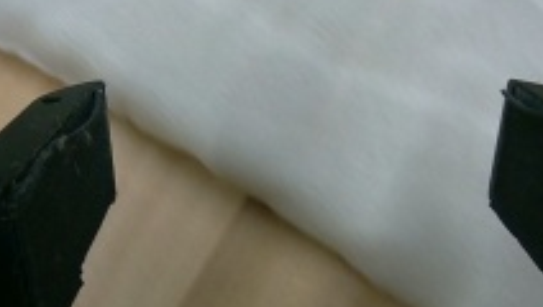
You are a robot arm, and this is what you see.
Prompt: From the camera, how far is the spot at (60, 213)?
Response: about 80 millimetres

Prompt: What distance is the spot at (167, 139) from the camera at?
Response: about 142 millimetres

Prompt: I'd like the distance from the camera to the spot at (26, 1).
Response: about 153 millimetres

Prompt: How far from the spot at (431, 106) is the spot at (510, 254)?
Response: about 42 millimetres

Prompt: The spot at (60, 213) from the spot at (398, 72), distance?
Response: about 100 millimetres

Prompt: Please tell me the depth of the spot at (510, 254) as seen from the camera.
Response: about 133 millimetres

